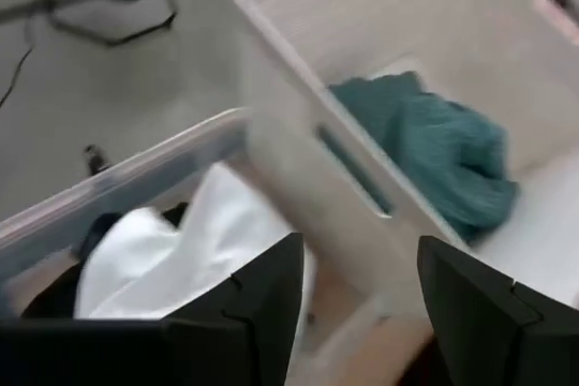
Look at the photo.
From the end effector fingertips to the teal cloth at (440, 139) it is twenty-six centimetres.
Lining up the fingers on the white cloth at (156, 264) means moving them twelve centimetres left and five centimetres down.
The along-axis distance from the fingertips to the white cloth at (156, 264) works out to eight centimetres.
